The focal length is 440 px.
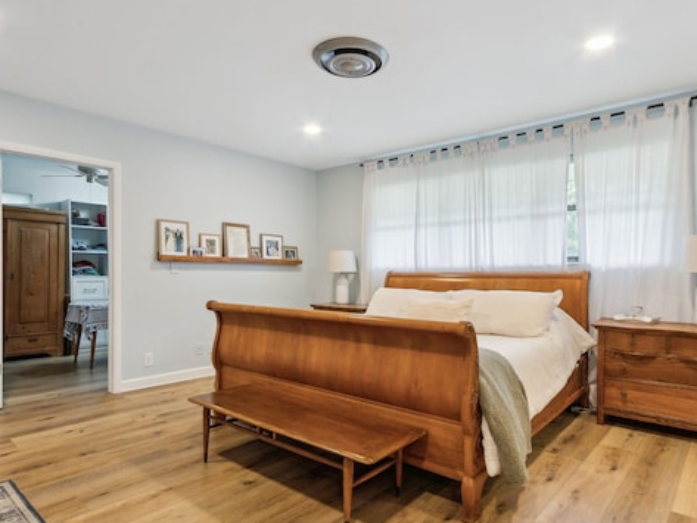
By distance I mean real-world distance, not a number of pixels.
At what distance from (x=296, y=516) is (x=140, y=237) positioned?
313cm

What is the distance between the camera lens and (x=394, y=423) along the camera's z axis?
2143 mm

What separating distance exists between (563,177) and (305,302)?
10.9 ft

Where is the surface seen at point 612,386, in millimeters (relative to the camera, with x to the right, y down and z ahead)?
(1917, 911, 3093)

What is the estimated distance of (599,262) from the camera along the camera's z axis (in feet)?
11.7

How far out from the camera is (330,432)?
6.54ft

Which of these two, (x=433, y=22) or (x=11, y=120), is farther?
(x=11, y=120)

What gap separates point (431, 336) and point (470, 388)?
0.30 m

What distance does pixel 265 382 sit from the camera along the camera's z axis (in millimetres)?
2855

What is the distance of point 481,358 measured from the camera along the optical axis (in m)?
2.12

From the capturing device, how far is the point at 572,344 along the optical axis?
10.6 ft

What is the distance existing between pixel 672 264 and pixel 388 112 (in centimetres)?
250

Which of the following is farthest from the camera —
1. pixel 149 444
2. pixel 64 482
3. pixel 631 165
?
pixel 631 165

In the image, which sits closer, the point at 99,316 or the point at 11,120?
the point at 11,120

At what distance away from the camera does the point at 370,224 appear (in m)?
5.15

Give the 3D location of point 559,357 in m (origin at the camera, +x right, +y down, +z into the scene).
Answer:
(1.43, 0.65, 2.92)

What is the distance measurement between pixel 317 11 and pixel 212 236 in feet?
9.41

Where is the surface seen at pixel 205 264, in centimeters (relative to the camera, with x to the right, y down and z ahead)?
(-149, 4, 467)

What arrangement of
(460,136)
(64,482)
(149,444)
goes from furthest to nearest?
1. (460,136)
2. (149,444)
3. (64,482)

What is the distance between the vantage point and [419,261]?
4.70 meters

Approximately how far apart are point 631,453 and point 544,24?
259 cm

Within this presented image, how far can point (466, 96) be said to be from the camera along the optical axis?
3391mm

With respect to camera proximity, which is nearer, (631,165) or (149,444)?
(149,444)
